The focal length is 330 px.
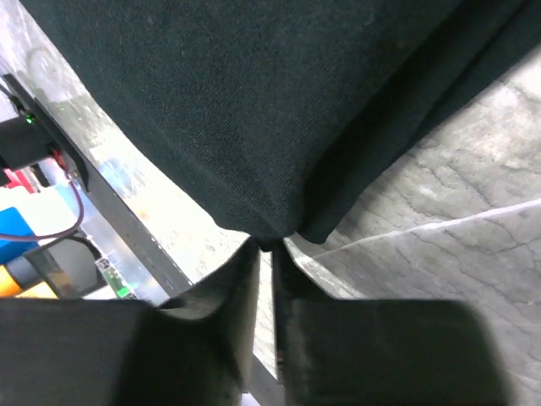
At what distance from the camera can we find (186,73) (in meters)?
0.100

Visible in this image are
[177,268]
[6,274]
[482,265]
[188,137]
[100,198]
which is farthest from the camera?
[6,274]

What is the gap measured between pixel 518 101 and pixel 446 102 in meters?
0.013

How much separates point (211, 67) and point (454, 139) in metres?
0.066

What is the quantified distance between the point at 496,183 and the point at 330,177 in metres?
0.044

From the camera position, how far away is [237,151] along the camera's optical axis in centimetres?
10.3

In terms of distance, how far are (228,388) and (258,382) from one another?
30.0 centimetres

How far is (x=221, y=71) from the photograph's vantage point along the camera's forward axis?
0.092m

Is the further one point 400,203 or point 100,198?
point 100,198

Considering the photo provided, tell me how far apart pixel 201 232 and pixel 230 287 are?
15.3 cm

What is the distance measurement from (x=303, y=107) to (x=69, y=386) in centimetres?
6.8

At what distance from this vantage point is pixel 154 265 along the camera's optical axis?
0.419 metres

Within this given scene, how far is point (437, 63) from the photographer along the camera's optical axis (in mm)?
69

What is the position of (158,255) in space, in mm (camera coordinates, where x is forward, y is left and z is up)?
(369, 132, -60)

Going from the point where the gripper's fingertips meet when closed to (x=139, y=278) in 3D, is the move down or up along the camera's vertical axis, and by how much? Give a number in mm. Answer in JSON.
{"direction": "down", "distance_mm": 114}

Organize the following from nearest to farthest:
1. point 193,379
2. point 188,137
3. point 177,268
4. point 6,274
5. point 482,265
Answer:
1. point 193,379
2. point 482,265
3. point 188,137
4. point 177,268
5. point 6,274

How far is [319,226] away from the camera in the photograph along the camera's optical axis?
0.383 feet

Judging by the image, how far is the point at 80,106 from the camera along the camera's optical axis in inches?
11.67

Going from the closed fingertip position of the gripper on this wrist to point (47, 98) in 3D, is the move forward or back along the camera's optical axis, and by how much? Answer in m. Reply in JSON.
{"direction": "forward", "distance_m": 0.229}

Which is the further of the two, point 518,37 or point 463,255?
point 463,255

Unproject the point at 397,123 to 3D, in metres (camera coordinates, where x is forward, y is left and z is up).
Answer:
(0.082, -0.030, 0.019)

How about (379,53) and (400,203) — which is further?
(400,203)

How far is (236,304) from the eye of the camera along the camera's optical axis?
0.257 feet

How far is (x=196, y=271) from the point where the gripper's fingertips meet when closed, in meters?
0.170

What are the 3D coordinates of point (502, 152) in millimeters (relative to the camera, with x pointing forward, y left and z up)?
(72, -49, 11)

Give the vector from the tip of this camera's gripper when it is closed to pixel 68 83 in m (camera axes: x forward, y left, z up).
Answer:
(0.137, 0.177, 0.121)

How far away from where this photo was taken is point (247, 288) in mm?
88
